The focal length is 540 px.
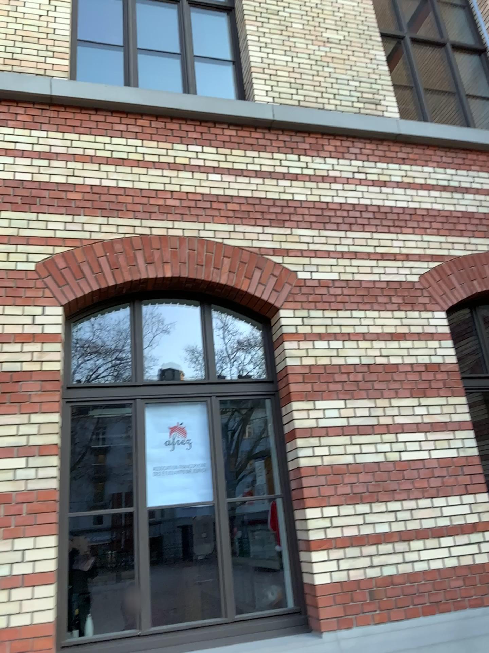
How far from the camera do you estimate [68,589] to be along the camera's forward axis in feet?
11.3

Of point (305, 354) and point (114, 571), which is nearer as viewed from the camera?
point (114, 571)

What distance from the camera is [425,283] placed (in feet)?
15.8

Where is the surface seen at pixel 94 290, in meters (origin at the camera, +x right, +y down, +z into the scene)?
(-1.13, -0.22, 4.10)

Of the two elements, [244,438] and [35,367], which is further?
[244,438]

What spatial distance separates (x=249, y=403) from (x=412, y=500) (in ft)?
4.72

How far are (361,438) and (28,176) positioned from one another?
3.33 metres

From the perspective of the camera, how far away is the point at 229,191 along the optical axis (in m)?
4.73

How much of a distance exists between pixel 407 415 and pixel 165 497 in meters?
2.00

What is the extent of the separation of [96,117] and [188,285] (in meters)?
1.71

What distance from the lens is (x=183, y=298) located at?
14.7 feet

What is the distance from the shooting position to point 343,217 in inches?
193

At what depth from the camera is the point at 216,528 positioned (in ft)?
12.9

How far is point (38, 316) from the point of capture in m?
3.90

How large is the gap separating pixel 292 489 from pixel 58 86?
12.6 ft

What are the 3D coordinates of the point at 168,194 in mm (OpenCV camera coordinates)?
(-633, -1056, 4551)

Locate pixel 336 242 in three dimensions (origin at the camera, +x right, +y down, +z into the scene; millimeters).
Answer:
(823, -684, 4797)

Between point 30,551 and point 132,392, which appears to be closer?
point 30,551

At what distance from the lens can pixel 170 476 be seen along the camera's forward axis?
13.3ft

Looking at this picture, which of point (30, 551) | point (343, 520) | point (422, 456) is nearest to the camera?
point (30, 551)

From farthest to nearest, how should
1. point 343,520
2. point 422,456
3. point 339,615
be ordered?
point 422,456, point 343,520, point 339,615

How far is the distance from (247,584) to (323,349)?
1.84 m

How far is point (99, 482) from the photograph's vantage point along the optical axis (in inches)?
152
